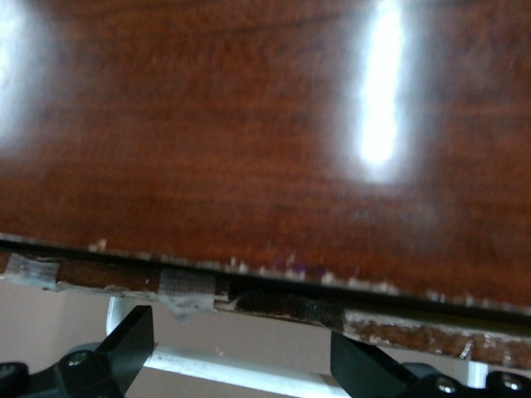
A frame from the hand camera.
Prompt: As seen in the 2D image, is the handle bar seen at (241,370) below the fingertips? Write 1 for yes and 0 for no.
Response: 1

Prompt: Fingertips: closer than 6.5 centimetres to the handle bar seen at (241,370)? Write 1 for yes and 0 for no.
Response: 0

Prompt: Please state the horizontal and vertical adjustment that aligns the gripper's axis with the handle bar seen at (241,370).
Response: left: 1.1 centimetres and down: 7.4 centimetres

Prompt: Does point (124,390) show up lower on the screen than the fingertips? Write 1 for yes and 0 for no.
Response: 1

